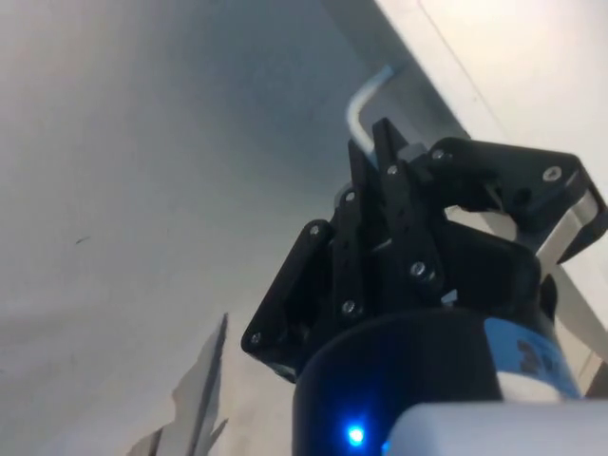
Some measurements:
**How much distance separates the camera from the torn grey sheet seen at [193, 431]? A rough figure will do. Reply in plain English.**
Somewhere near 63 cm.

